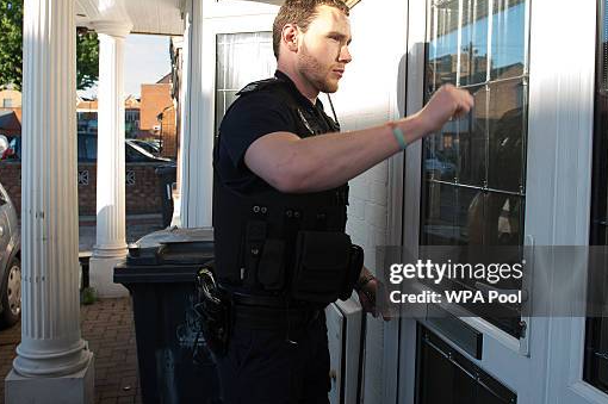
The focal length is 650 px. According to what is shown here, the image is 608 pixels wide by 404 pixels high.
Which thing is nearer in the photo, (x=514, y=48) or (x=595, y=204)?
(x=595, y=204)

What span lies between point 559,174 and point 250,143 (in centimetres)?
78

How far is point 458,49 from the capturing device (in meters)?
2.23

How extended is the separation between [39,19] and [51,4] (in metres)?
0.11

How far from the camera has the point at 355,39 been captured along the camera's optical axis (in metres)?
3.43

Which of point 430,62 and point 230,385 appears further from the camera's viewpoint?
point 430,62

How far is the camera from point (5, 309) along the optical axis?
6.15 meters

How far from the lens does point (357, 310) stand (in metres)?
2.49

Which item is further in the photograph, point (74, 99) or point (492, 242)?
point (74, 99)

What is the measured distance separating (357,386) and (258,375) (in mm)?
612

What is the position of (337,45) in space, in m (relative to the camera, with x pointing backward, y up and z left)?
(-2.04, 0.49, -0.11)

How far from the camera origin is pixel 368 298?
93.9 inches

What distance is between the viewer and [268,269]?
192cm

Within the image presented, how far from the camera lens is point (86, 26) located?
837cm

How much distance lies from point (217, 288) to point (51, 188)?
6.71 ft

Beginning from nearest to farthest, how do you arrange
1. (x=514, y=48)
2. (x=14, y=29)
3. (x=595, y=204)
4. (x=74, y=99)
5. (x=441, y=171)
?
(x=595, y=204) → (x=514, y=48) → (x=441, y=171) → (x=74, y=99) → (x=14, y=29)

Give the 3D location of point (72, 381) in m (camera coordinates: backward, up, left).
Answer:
(-3.77, -1.04, 1.34)

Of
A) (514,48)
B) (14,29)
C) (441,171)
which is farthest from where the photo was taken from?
(14,29)

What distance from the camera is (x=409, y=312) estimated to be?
101 inches

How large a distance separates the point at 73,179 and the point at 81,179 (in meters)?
12.6

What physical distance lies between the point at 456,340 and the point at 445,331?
3.8 inches

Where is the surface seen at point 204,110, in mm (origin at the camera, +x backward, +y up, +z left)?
(-5491, 777, 842)

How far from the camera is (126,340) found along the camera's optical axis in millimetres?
5936
